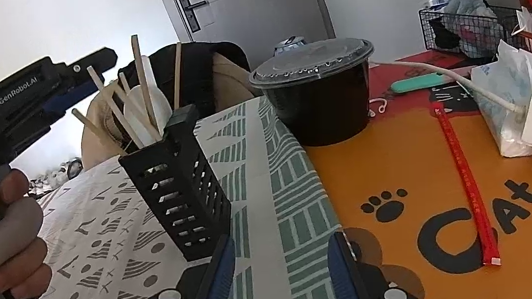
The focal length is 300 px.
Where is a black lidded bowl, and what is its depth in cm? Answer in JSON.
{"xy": [318, 92], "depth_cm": 33.3}
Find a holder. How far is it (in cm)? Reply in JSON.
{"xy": [181, 190], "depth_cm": 23.5}
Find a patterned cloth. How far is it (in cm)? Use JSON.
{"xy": [274, 234], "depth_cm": 26.6}
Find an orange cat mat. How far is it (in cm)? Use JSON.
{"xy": [426, 190], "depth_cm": 25.9}
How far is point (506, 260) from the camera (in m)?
0.17
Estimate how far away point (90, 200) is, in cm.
46.6
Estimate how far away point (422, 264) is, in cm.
19.8
